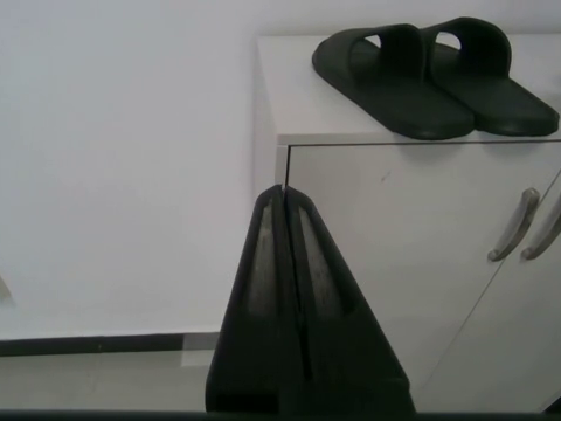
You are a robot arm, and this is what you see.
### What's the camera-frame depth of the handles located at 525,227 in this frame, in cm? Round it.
Its depth is about 43 centimeters.

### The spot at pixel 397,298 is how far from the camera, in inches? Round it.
It's 20 inches away.

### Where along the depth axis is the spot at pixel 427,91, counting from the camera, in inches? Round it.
Maybe 15 inches.

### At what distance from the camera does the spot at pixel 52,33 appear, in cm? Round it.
Looks like 53 centimeters.

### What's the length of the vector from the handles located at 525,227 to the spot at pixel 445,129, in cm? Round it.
That's roughly 18 centimeters.

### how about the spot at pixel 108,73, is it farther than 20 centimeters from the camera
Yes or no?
Yes

